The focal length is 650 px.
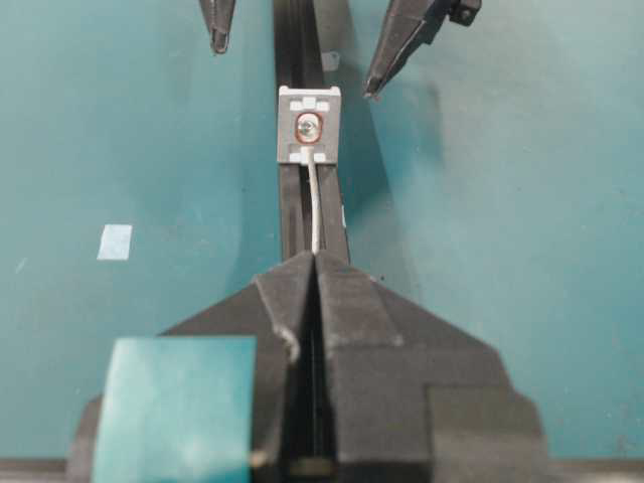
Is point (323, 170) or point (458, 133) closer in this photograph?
point (323, 170)

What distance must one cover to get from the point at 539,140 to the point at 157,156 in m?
0.164

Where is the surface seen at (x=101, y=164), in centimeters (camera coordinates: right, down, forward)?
(-8.5, -3.4, 25.5)

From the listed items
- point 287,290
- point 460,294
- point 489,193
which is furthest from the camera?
point 489,193

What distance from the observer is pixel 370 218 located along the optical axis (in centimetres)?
24.6

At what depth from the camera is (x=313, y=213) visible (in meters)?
0.191

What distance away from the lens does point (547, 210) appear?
256 mm

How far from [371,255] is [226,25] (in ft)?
0.304

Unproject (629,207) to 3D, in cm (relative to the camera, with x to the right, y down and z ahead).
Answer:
(12.4, -1.7, 26.1)

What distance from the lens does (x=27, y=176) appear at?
0.811ft

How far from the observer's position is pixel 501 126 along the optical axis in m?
0.292

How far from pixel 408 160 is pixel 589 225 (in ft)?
0.247

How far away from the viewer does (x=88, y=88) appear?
0.287m

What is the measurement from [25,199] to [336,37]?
6.83 inches

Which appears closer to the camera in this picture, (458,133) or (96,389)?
(96,389)

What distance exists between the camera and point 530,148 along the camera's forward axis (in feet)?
0.927

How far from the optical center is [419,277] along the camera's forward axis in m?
0.228
